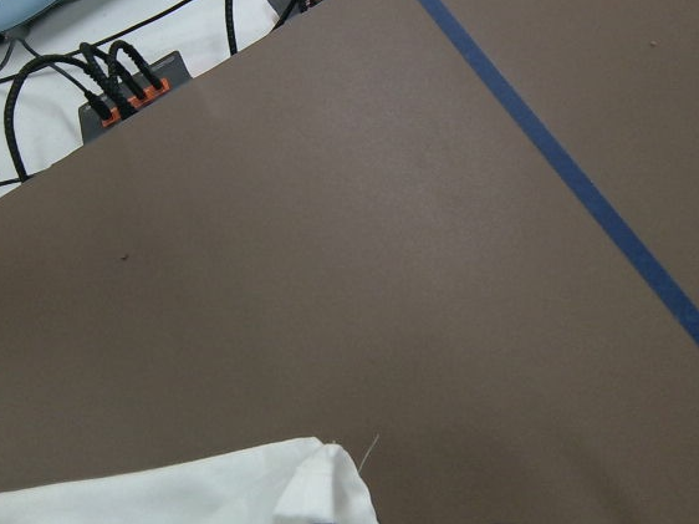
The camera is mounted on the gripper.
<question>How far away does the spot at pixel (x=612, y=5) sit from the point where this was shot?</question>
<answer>30.0 cm</answer>
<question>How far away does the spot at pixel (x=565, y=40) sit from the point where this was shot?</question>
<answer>29.9 cm</answer>
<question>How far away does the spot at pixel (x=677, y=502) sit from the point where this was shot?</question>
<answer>22.6 cm</answer>
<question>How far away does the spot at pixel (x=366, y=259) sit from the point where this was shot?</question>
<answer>28.4 cm</answer>
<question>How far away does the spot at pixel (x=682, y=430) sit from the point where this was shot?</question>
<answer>23.3 cm</answer>
